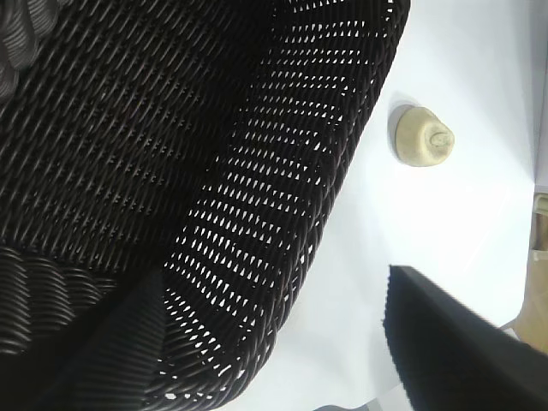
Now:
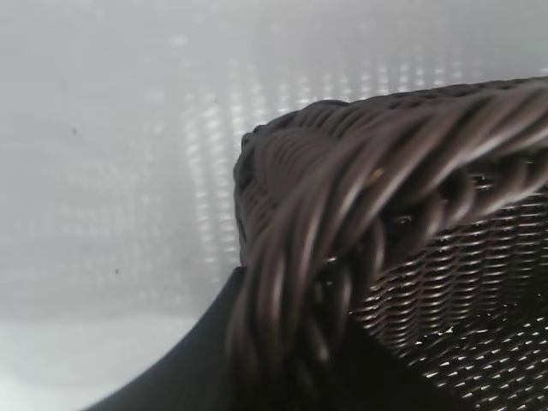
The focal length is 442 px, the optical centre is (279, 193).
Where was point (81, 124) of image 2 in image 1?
out of view
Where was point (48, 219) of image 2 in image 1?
out of view
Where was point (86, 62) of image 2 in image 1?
out of view
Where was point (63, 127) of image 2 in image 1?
out of view
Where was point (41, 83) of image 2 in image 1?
out of view
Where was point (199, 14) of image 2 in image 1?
out of view
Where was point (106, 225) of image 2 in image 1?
out of view
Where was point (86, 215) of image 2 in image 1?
out of view
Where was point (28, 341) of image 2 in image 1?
out of view
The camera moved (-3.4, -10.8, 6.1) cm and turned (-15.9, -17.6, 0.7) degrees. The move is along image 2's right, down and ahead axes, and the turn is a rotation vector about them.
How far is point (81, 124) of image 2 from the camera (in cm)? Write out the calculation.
Match in image 1: out of view, so can't triangulate
Depth: about 18.2 cm
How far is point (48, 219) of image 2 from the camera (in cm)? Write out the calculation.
Match in image 1: out of view, so can't triangulate
Depth: about 18.8 cm
